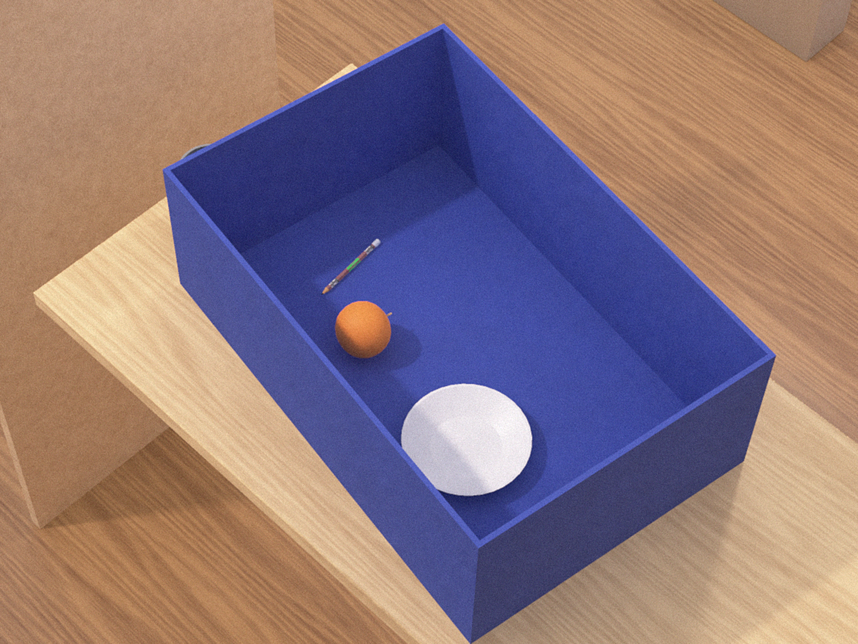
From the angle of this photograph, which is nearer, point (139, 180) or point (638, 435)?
point (638, 435)

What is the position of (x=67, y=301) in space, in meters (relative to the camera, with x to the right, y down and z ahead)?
(-0.445, -0.025, 2.283)

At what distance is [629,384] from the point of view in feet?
7.295

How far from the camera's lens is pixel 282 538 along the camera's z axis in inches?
118.57

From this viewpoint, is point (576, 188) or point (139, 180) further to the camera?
point (139, 180)

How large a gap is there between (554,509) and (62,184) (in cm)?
93.9

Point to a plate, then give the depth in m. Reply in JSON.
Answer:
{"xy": [467, 438], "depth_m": 2.171}

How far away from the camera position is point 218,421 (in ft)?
7.175

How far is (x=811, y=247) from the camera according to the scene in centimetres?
337.6

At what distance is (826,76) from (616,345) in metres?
1.552

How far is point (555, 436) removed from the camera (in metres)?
2.179

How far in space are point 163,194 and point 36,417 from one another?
0.404 m

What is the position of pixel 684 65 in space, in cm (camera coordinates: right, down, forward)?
(50.0, -50.1, 362.9)

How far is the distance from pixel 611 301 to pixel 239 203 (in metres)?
0.466

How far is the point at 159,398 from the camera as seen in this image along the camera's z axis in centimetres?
220.4

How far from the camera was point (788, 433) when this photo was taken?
86.31 inches

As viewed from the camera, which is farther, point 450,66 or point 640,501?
point 450,66

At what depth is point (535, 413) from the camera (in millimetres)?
2197
